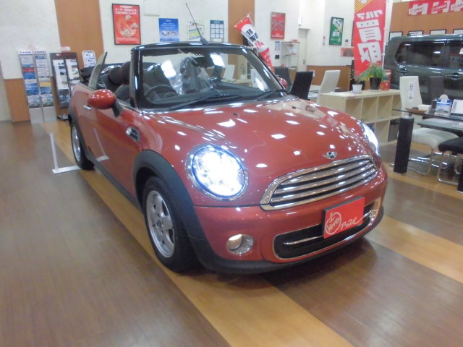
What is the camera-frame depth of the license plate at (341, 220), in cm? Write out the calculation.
Edges: (363, 197), (324, 238)
Actual size across the view ≈ 32.1 cm
Apparent size = √((363 − 324)² + (238 − 197)²) = 57 px
Focal length ≈ 350 px
Depth = focal length × actual size / apparent size = 350 × 32.1 / 57 = 197.1 cm
